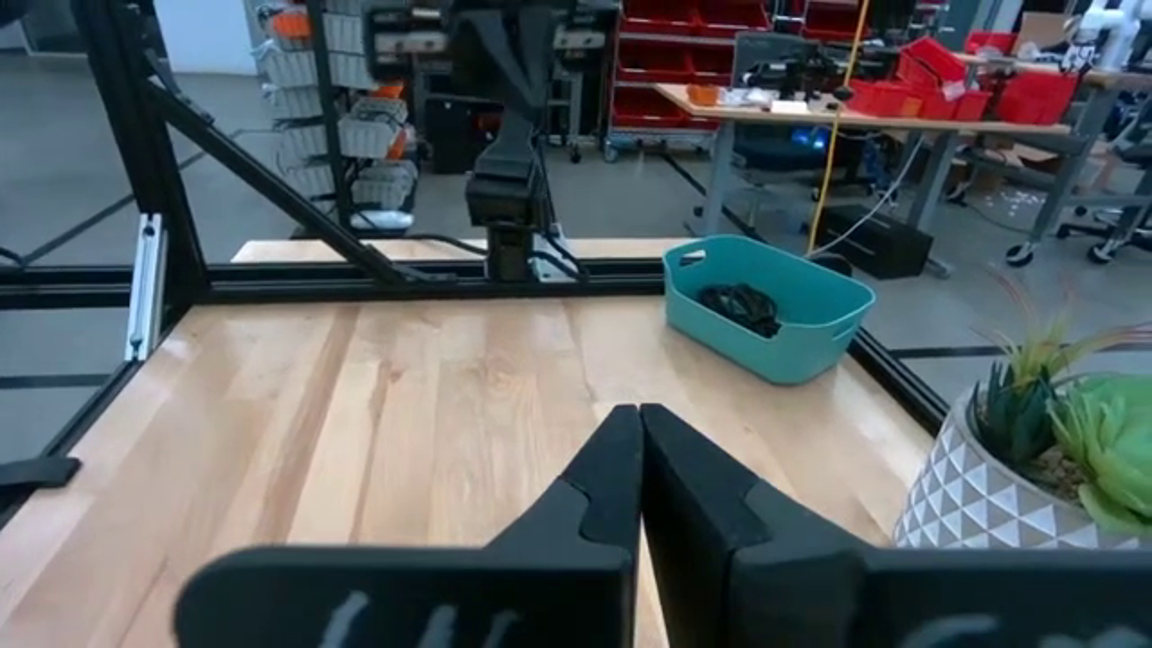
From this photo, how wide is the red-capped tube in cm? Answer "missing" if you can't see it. missing
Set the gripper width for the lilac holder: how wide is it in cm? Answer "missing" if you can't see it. missing
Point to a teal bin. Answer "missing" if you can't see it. (791, 342)
